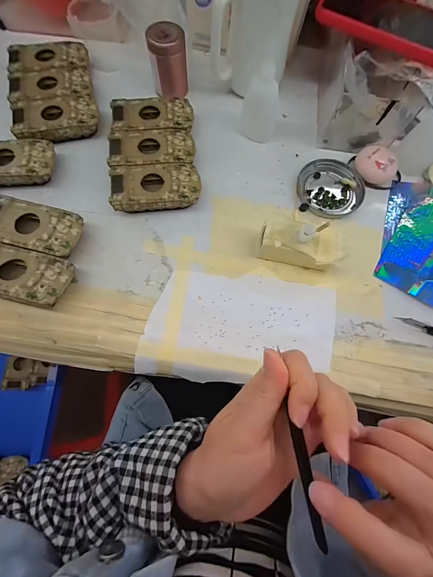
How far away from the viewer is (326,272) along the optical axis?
0.289m

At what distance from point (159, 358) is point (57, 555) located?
0.162 meters

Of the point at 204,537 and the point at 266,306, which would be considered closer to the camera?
the point at 204,537

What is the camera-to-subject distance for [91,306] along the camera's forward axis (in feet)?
0.858

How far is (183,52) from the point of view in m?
0.322

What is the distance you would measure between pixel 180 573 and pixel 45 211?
0.323 meters

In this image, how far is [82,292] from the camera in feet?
0.880

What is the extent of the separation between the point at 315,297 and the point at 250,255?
8.2 centimetres

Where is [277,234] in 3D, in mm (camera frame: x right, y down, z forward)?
(60, -54, 262)

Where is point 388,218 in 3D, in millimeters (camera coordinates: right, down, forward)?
(206, -84, 317)

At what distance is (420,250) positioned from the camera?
297 mm

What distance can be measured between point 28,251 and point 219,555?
0.991 ft

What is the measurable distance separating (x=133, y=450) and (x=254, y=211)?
0.262 m

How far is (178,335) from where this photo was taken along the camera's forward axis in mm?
262

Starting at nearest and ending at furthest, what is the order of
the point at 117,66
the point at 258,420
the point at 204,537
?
the point at 258,420, the point at 204,537, the point at 117,66

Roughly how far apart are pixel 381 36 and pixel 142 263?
378 millimetres

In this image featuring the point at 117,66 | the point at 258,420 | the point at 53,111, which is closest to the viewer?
the point at 258,420

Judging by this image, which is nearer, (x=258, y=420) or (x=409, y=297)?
(x=258, y=420)

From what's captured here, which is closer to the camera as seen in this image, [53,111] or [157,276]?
[157,276]

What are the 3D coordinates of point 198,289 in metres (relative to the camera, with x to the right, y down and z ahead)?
(-0.019, 0.001, 0.278)

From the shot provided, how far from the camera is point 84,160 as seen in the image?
322mm

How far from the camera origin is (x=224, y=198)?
0.314m

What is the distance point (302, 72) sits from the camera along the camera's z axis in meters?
0.378
